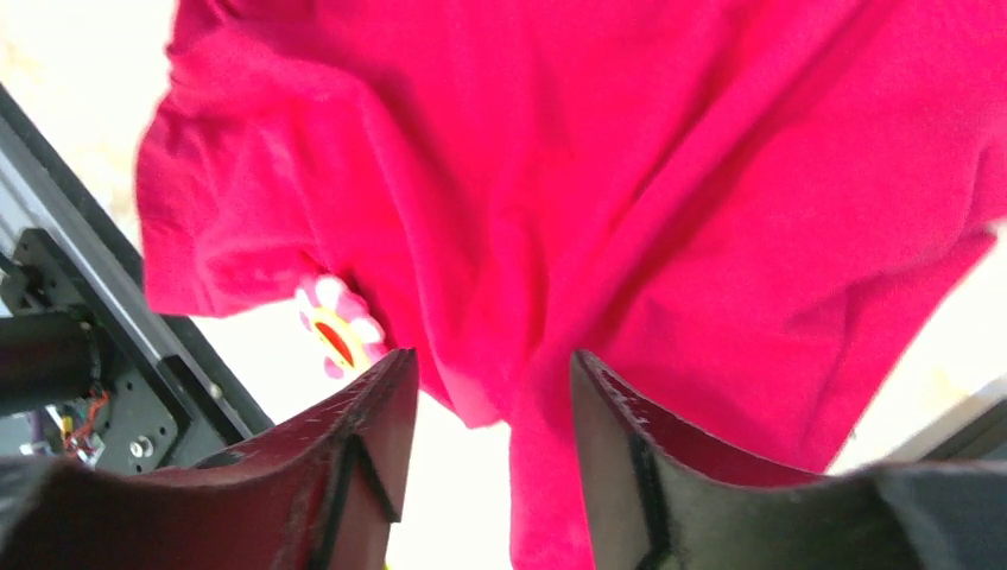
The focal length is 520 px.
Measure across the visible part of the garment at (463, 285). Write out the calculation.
Actual size ≈ 40.2 cm
Edge pixels: (146, 285), (951, 285)
Size in pixels = 951 - 146 = 805 px
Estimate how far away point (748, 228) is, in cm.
17.1
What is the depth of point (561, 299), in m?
0.198
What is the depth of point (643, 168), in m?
0.190
